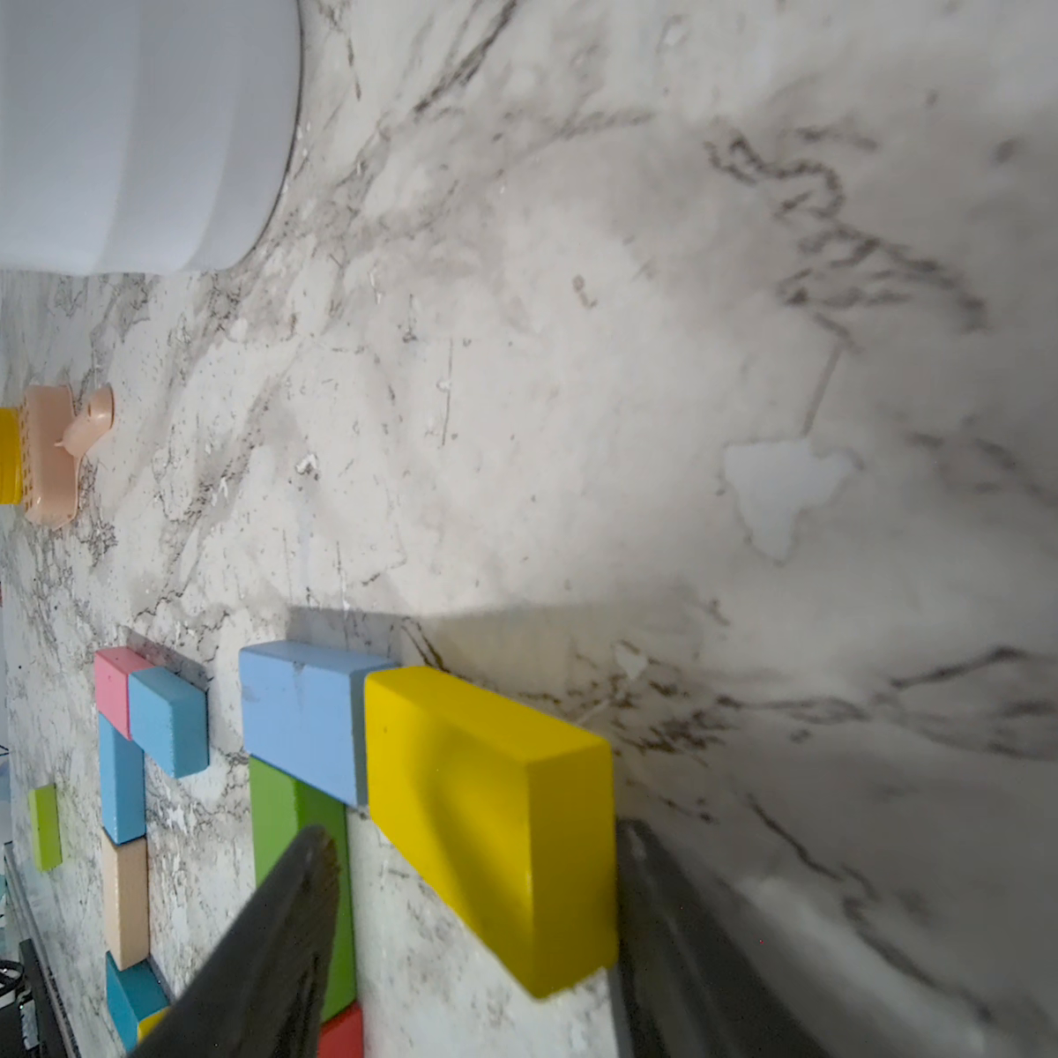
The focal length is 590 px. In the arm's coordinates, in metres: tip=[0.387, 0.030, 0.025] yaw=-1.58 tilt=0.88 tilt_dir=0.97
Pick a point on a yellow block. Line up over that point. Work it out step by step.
Yellow block: pixel (485, 805)
Where the gripper would land: (459, 863)
Error right in the image ≈ 0.007 m
Error up in the image ≈ 0.012 m
Image right, in the arm's axes = (cos(yaw), sin(yaw)) = (cos(-1.58), sin(-1.58)) = (-0.009, -1.000)
Image up, in the arm's axes = (-sin(yaw), cos(yaw)) = (1.000, -0.009)
Move = error right * image right + error up * image up = 0.007 * (-0.009, -1.000) + 0.012 * (1.000, -0.009) = (0.012, -0.007) m
New position = tip + move = (0.387, 0.030) + (0.012, -0.007) = (0.399, 0.023) m
Distance to move = sqrt(0.012^2 + (-0.007)^2) = 0.014 m
Lined up to begin with (within 0.02 m)? 0.014 < 0.02, so yes
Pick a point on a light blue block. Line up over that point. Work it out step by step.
Light blue block: pixel (301, 713)
Where the gripper would land: (459, 863)
Error right in the image ≈ -0.065 m
Error up in the image ≈ 0.005 m
Image right, in the arm's axes = (cos(yaw), sin(yaw)) = (cos(-1.58), sin(-1.58)) = (-0.009, -1.000)
Image up, in the arm's axes = (-sin(yaw), cos(yaw)) = (1.000, -0.009)
Move = error right * image right + error up * image up = -0.065 * (-0.009, -1.000) + 0.005 * (1.000, -0.009) = (0.006, 0.065) m
New position = tip + move = (0.387, 0.030) + (0.006, 0.065) = (0.393, 0.095) m
Distance to move = sqrt(0.006^2 + 0.065^2) = 0.065 m
Lined up to begin with (within 0.02 m)? 0.065 >= 0.02, so no
